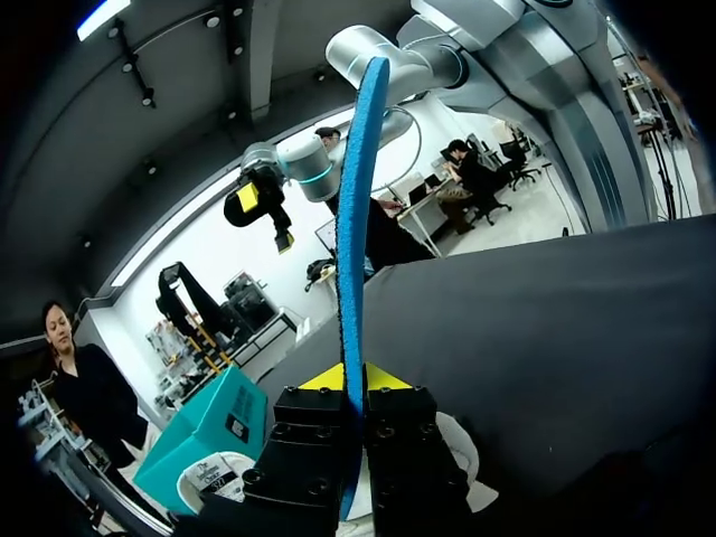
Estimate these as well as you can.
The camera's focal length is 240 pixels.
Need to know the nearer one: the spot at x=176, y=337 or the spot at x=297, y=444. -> the spot at x=297, y=444
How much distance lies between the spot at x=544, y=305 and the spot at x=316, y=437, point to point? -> around 313 millimeters
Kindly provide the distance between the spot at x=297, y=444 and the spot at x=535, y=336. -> around 279 millimeters
